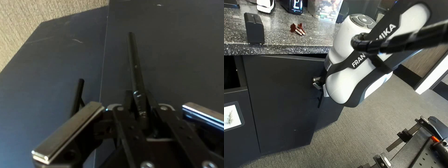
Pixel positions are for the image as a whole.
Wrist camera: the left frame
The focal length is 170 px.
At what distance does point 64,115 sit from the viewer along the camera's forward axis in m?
0.299

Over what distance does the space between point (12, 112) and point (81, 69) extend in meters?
0.170

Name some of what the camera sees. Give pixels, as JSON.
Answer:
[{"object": "slim bar handle", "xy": [134, 56]}]

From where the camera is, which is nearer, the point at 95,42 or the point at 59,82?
the point at 59,82

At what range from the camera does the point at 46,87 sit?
37.7cm

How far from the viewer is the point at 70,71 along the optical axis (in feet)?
1.348

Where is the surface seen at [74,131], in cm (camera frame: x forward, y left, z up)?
(10.1, 2.2, -2.8)

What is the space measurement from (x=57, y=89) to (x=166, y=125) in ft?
0.984

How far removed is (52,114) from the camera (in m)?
0.307

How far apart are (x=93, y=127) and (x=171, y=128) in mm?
51

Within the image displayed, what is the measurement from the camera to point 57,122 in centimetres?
29.1

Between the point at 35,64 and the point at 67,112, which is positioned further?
the point at 35,64

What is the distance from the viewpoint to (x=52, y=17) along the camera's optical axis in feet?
2.911

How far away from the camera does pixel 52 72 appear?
426 mm

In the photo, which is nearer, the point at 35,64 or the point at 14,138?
the point at 14,138

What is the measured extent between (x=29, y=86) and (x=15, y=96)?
3.8 cm

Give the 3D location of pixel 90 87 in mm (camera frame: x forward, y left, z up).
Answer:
(342, 43, -8)

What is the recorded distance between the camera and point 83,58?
1.465ft
